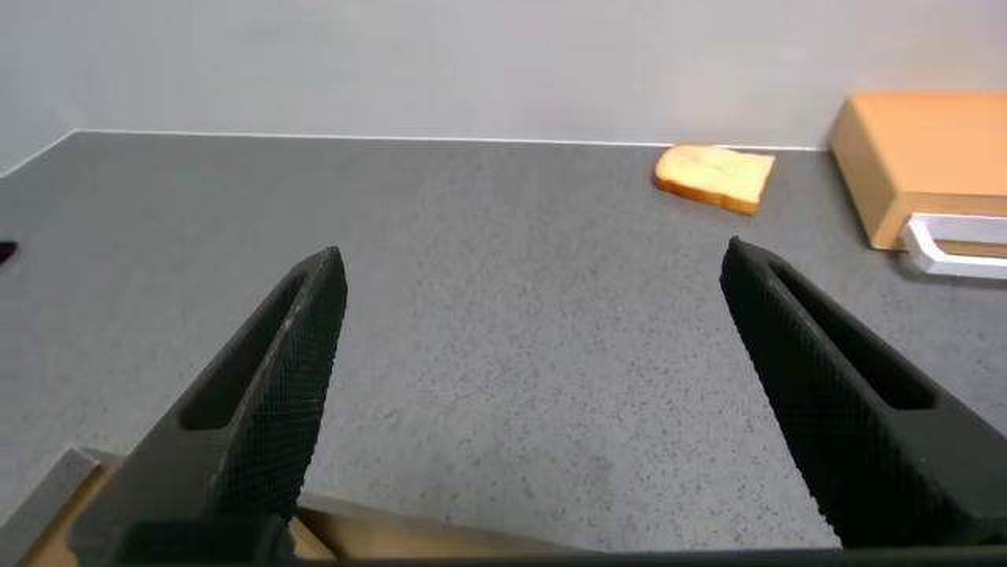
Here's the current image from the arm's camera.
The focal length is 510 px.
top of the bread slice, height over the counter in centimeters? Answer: 2.1 cm
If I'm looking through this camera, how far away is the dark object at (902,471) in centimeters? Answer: 6.8 cm
